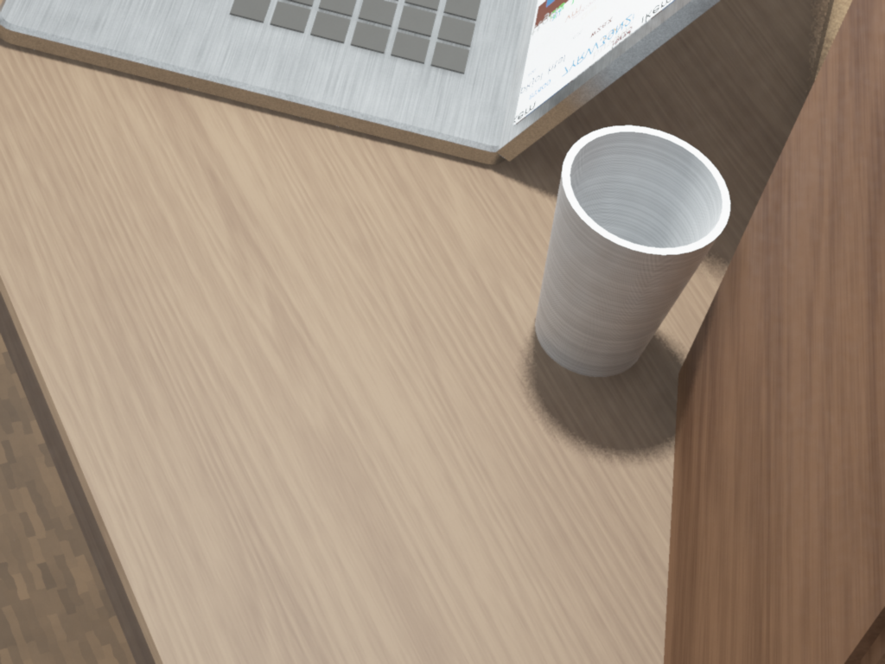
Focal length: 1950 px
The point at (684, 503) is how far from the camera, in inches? Approx. 29.8 inches
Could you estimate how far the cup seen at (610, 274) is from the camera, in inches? Approx. 29.7 inches
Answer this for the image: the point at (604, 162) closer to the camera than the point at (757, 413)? No
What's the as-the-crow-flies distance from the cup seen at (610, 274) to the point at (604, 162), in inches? Approx. 2.2 inches
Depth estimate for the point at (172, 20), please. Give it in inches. Approx. 34.8 inches
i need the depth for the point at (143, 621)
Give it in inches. Approx. 27.7 inches
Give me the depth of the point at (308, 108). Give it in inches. Approx. 34.2 inches
